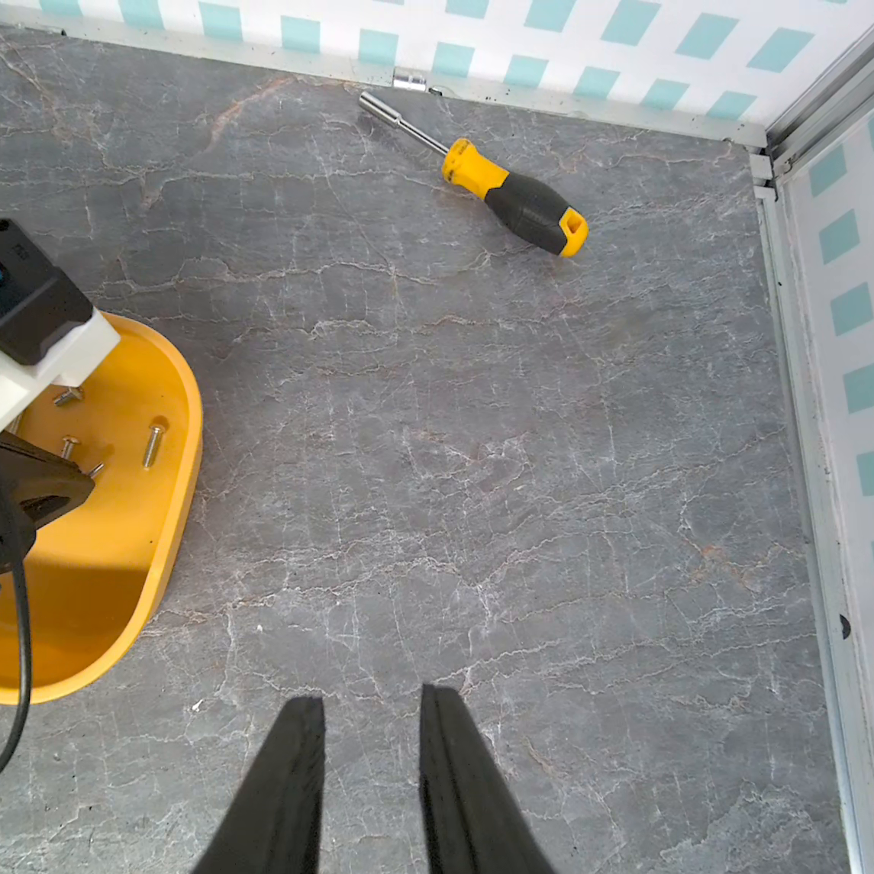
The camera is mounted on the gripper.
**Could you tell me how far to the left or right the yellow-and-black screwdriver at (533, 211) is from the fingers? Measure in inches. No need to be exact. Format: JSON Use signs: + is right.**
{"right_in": 4}

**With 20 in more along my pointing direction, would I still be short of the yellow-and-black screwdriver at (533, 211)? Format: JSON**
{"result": false}

